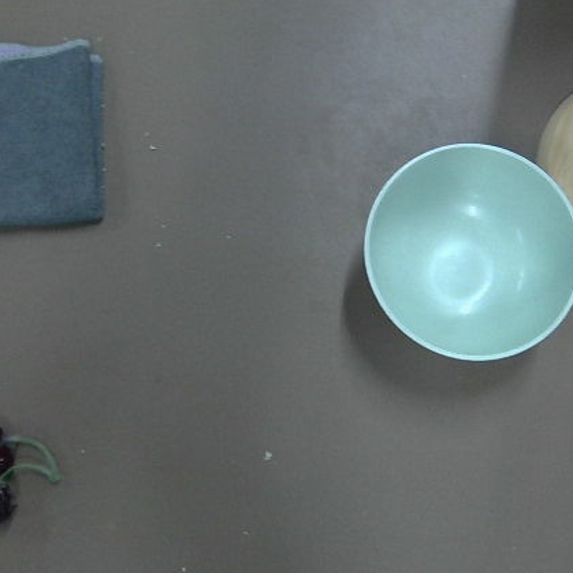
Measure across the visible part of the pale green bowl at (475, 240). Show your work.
True size ≈ 13.2 cm
Edge pixels: (440, 352), (507, 151)
Apparent size = √((507 - 440)² + (352 - 151)²) = 212 px
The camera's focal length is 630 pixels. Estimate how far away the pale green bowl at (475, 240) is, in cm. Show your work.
Depth = focal length · true size / apparent size = 630 · 13.2 / 212 = 39.2 cm
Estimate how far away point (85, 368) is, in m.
0.40
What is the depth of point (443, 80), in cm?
45.6
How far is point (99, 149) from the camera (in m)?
0.42
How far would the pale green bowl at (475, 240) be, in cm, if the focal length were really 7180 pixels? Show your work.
Depth = focal length · true size / apparent size = 7180 · 13.2 / 212 = 447.1 cm
